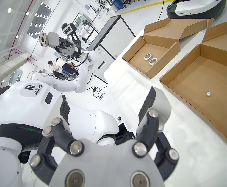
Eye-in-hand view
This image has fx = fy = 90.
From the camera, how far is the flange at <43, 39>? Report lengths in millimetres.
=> approximately 326 millimetres
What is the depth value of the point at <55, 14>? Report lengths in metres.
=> approximately 4.312 metres
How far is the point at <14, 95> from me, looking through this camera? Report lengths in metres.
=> approximately 0.278 metres
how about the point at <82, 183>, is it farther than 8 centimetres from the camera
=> no
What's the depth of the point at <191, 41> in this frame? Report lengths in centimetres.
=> approximately 39.9 centimetres
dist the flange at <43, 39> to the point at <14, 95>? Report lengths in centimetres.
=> approximately 23.3 centimetres
